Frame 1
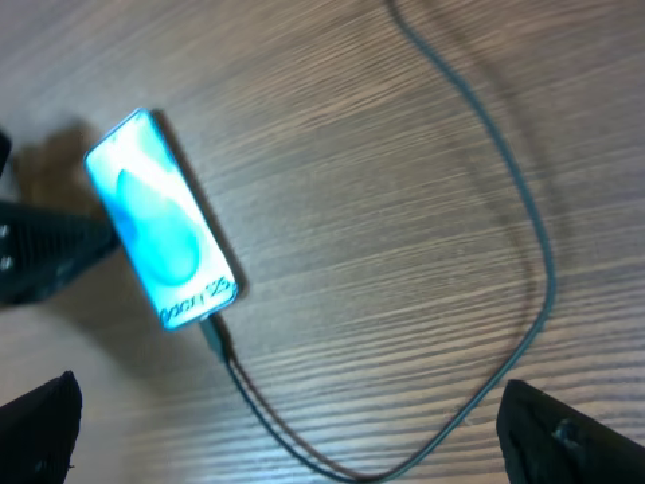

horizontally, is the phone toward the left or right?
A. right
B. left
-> B.
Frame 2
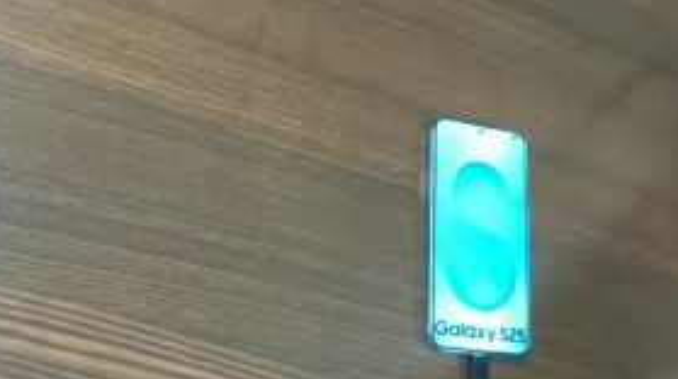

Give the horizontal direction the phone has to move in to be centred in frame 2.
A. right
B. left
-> B.
